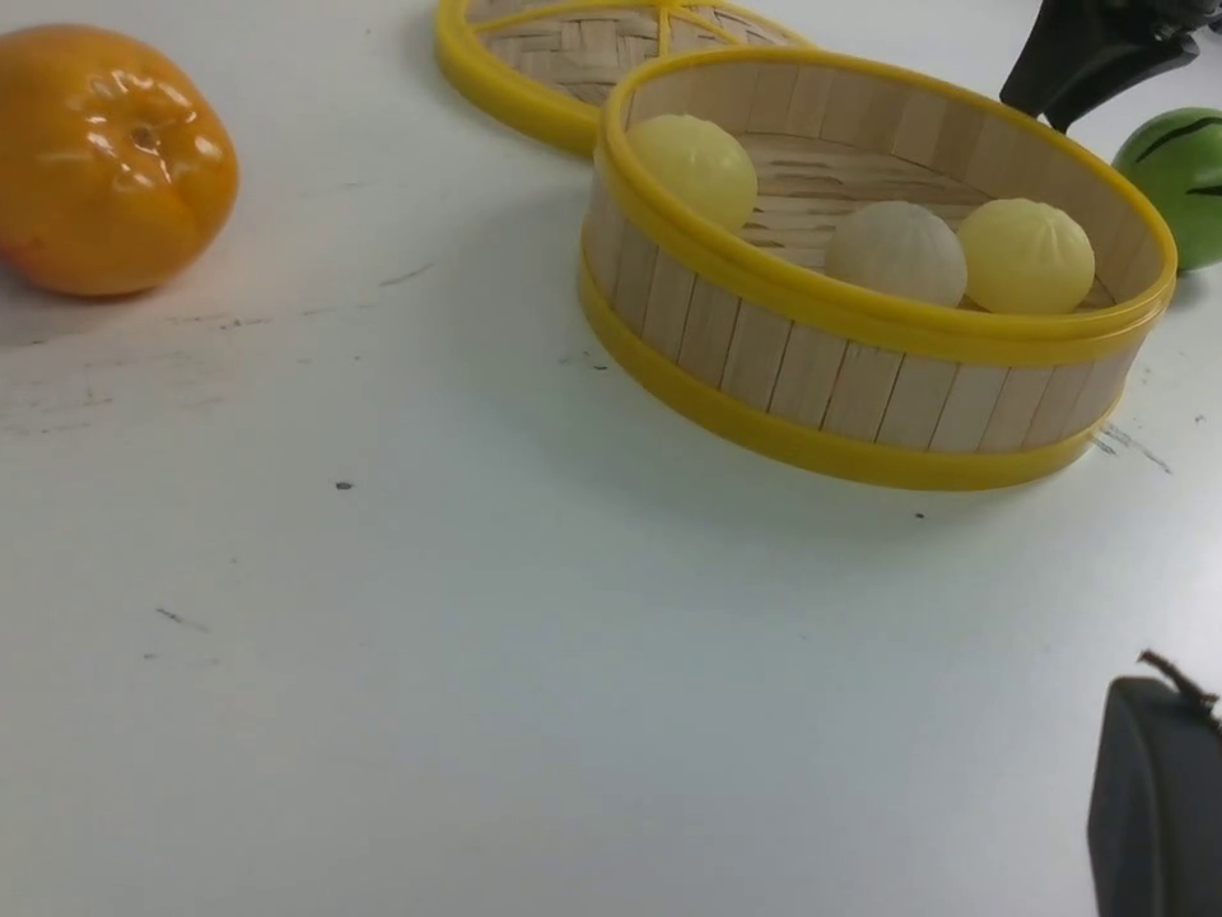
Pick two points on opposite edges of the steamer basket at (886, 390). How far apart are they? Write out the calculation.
True span ≈ 19.6 cm
Edges: (595, 186), (1133, 357)
Span in pixels = √((1133 − 595)² + (357 − 186)²) = 565 px
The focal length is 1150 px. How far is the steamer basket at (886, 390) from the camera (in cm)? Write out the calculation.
Distance = focal length × true span ÷ span in pixels = 1150 × 19.6 ÷ 565 = 39.9 cm
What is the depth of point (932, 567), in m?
0.363
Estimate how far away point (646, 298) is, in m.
0.388
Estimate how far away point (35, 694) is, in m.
0.257
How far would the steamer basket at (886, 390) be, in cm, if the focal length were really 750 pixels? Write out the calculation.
Distance = focal length × true span ÷ span in pixels = 750 × 19.6 ÷ 565 = 26.0 cm
